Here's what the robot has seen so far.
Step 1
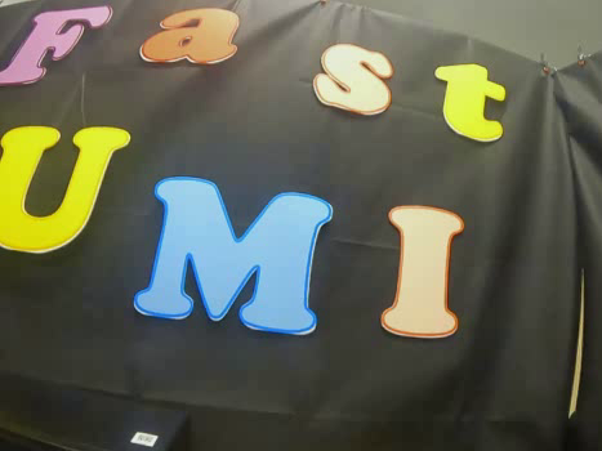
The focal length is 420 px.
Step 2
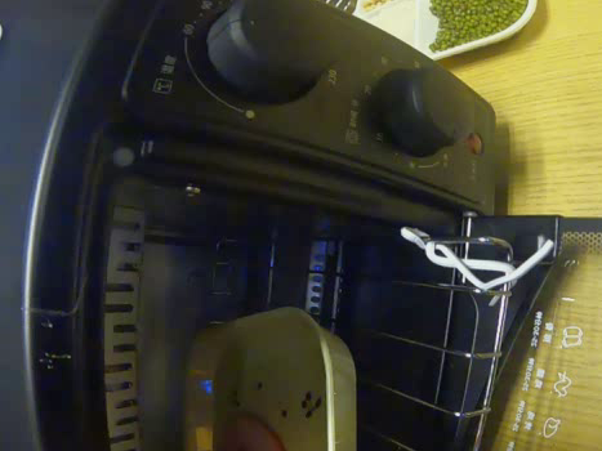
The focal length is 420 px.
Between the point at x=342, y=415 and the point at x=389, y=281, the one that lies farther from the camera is the point at x=389, y=281.
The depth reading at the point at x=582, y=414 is 12.6 cm.
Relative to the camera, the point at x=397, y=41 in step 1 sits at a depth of 91.2 cm.
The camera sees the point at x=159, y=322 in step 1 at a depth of 67.6 cm.
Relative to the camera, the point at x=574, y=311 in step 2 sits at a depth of 14.4 cm.
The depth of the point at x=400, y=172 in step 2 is 14.2 cm.
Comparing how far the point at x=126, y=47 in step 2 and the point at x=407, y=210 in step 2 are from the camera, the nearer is the point at x=126, y=47 in step 2.
